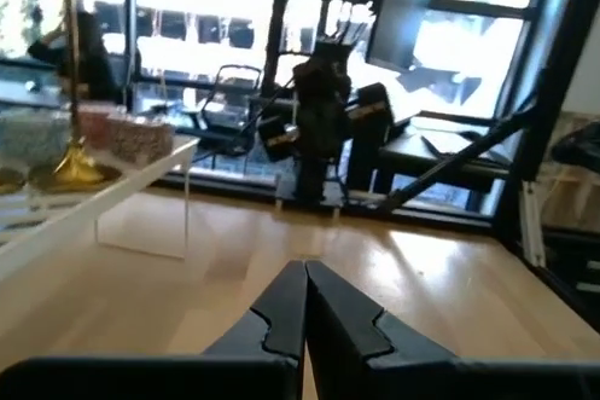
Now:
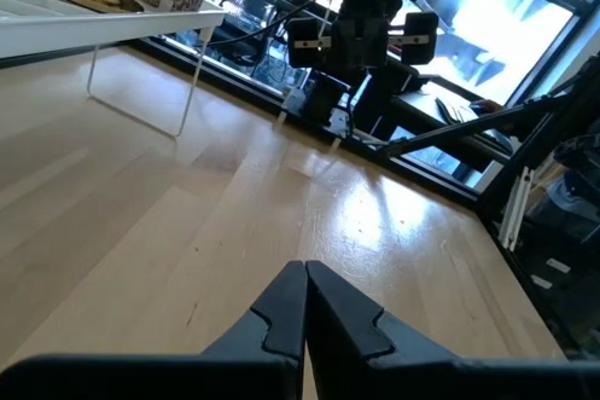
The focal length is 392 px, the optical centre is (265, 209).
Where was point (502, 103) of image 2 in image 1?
[490, 116]
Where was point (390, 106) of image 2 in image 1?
[380, 159]
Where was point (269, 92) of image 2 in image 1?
[261, 184]
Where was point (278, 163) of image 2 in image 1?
[285, 252]
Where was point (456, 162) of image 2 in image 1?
[464, 191]
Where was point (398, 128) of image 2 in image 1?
[396, 176]
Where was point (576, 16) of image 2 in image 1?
[527, 22]
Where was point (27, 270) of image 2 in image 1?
out of view
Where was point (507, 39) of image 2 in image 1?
[473, 56]
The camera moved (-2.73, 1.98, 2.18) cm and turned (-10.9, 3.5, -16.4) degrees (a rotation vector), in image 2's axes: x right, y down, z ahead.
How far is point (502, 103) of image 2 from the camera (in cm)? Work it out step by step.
Match in image 1: (490, 116)
Lens distortion: small
With the camera's turn undone = (490, 116) rotated by (10.9, -3.5, 16.4) degrees = (497, 106)
Shift in x = 497 - 502 = -5 px, too small to triangulate
Estimated depth ≈ 339.2 cm
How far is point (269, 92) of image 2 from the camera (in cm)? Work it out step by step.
Match in image 1: (261, 184)
Lens distortion: small
With the camera's turn undone = (261, 184) rotated by (10.9, -3.5, 16.4) degrees = (255, 105)
Shift in x = 255 - 269 = -14 px
Pixels from centre = 255 - 265 = -10 px
Depth = (focal length × move right - pixels from centre × move ahead) / shift = (392 × (-2.73) - (-10) × 2.18) / (-14) = (-1070.16 - (-21.8)) / (-14) = -1048.36 / (-14) = 74.9 cm
